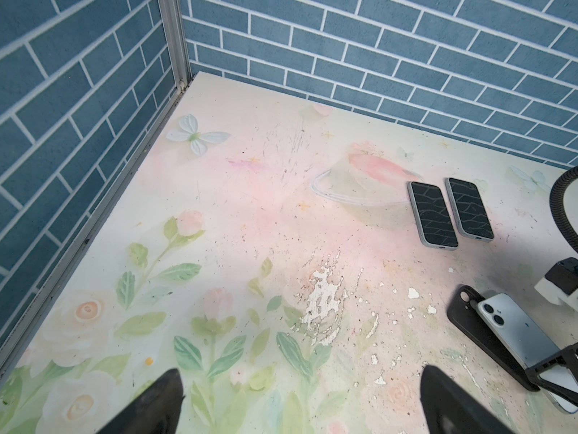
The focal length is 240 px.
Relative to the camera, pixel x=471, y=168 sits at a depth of 60.6 cm.
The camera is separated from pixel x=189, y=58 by 63.4 cm.
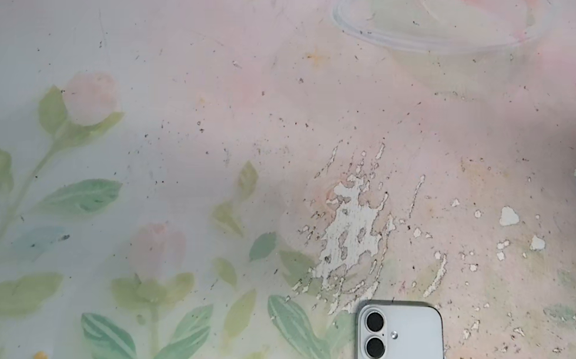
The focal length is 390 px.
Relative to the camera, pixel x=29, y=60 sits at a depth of 37.1 cm.
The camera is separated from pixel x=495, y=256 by 32.5 cm.
